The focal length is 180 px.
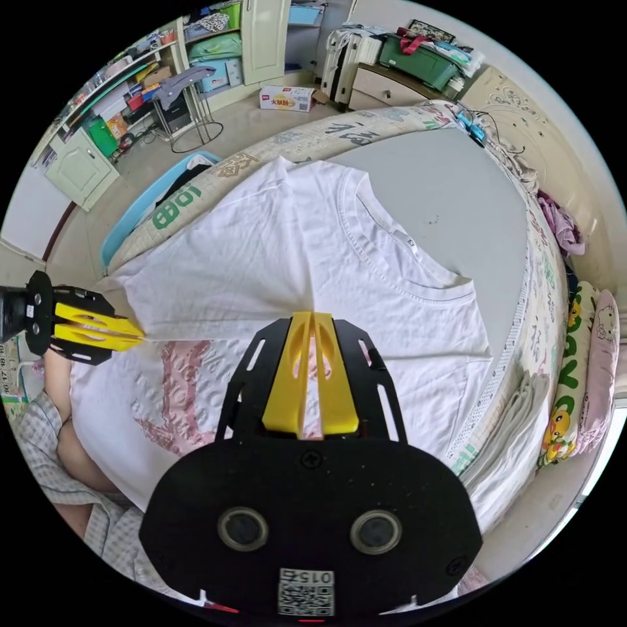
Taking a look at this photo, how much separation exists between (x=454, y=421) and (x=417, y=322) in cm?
18.5

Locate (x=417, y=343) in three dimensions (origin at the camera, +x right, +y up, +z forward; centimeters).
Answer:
(14.0, -3.6, 21.8)

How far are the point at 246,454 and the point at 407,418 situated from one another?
24.1 centimetres

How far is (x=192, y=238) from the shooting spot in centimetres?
20.4

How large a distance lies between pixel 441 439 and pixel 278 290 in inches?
13.11

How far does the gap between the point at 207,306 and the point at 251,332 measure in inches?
2.47

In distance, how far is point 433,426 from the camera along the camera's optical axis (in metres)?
0.209

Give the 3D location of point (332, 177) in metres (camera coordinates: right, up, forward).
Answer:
(0.033, 0.210, 0.233)

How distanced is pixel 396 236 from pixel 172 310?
12.52 inches

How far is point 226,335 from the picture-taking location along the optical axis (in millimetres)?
195

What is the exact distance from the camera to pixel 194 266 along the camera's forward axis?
0.199 m

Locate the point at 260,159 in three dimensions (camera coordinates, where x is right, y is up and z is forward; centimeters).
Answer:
(-9.5, 29.3, 26.3)

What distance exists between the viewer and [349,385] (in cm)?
7.2

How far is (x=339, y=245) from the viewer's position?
0.734 ft

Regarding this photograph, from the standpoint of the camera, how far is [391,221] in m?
0.238

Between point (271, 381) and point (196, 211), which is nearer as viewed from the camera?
point (271, 381)

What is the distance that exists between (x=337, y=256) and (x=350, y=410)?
0.194 m

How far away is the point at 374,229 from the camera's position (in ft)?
0.764

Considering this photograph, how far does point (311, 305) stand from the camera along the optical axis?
209 millimetres

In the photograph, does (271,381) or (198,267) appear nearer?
(271,381)
